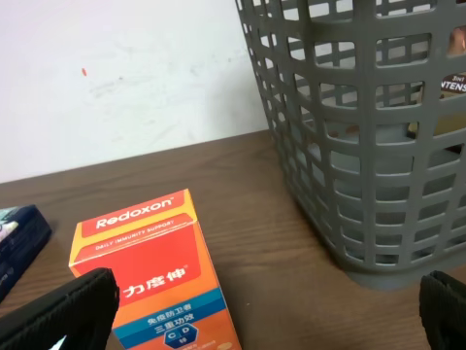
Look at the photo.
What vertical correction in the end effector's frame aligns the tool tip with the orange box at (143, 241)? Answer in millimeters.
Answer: 33 millimeters down.
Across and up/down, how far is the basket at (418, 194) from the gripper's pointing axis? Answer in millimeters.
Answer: 97 millimeters right and 28 millimeters down.
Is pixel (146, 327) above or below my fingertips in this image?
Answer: Below.
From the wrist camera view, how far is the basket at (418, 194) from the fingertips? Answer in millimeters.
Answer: 147 millimeters.
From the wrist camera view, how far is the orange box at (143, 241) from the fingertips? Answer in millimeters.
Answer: 98 millimeters.
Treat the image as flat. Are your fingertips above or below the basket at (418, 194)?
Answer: Below.
